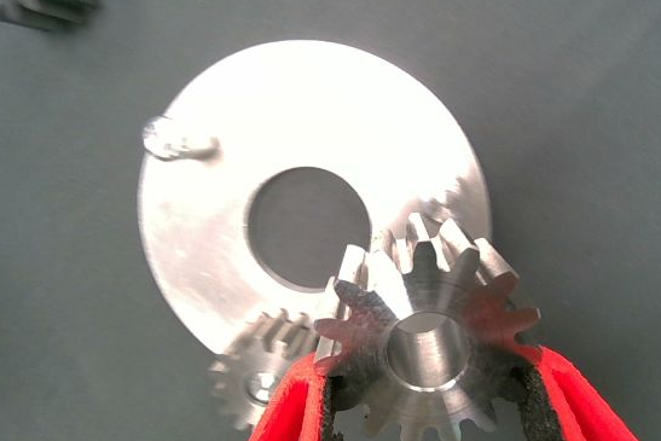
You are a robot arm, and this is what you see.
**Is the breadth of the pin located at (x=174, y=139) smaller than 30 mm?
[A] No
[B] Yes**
[B] Yes

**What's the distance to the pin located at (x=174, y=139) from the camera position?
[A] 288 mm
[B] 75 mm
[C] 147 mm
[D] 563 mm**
[C] 147 mm

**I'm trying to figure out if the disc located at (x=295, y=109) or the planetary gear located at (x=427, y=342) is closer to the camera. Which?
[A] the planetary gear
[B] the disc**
[A] the planetary gear

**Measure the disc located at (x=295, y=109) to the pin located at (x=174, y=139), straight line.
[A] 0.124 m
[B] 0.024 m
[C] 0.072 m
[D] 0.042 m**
[D] 0.042 m

